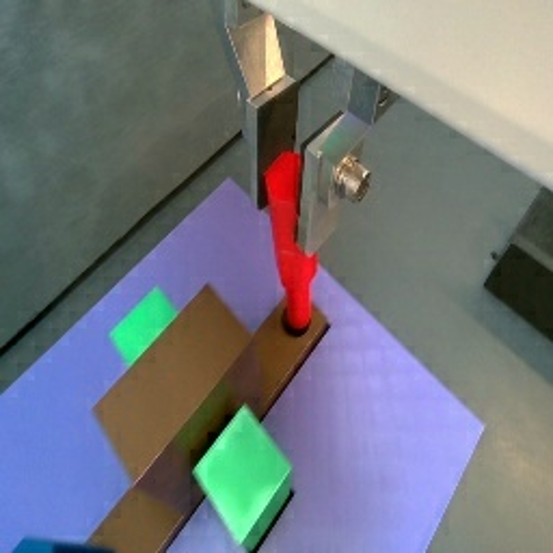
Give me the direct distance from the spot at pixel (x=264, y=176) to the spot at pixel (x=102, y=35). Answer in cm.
Just about 27 centimetres.
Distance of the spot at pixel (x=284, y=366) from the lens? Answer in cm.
21 centimetres from the camera.
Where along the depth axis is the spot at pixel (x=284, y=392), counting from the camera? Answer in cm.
I'd say 21 centimetres.
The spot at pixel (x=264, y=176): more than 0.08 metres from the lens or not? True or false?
True
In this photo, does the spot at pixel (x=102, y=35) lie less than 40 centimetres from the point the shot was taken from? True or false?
True
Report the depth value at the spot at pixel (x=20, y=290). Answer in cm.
It's 29 centimetres away.
